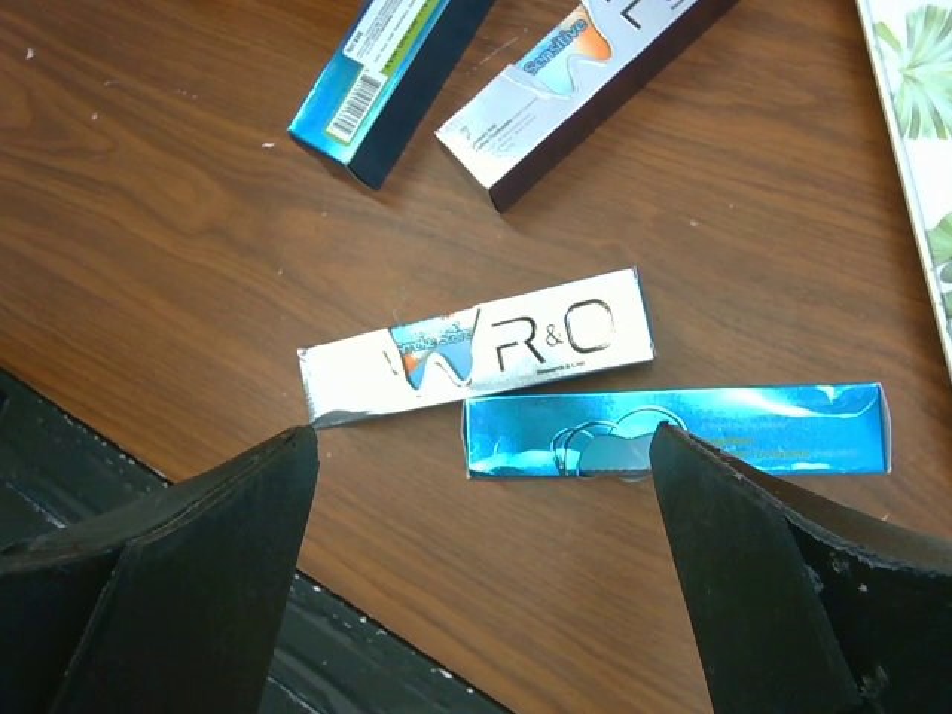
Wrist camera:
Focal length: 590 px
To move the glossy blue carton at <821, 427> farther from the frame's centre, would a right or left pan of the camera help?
Left.
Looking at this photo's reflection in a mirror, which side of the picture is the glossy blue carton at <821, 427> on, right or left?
Left.
